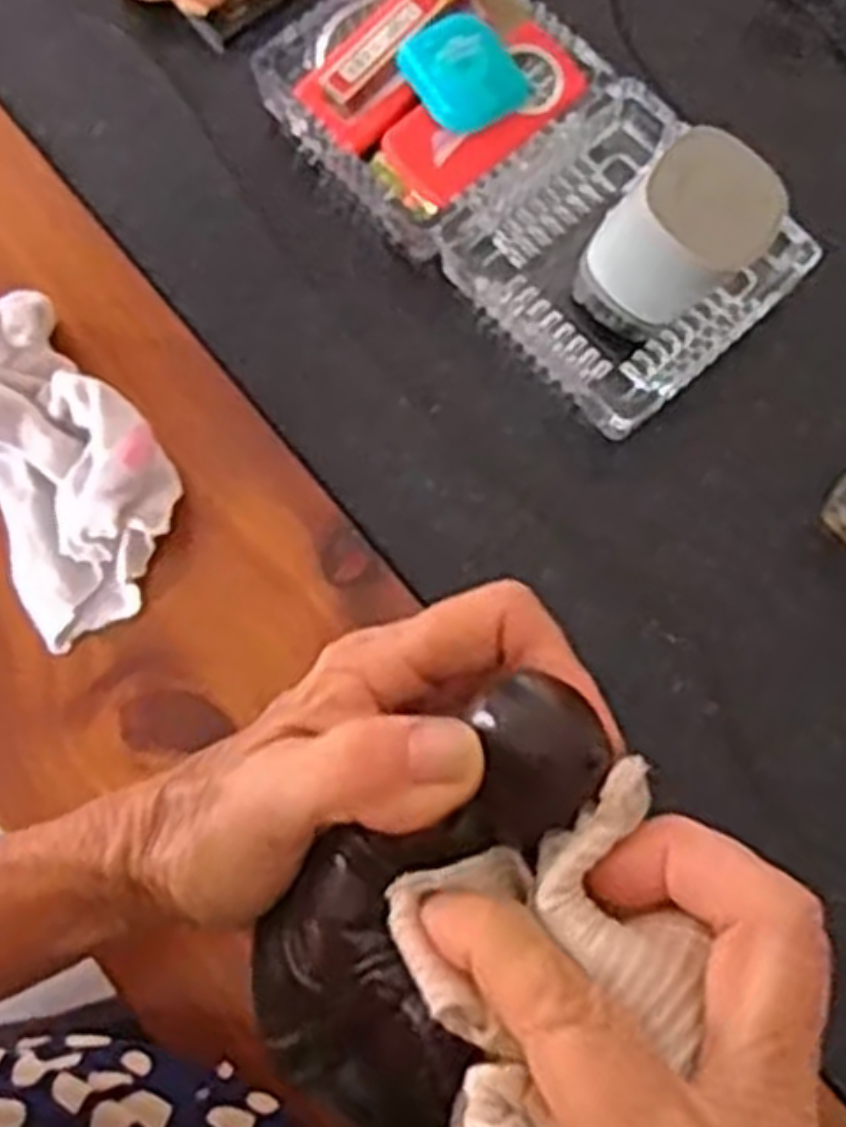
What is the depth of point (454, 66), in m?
0.553
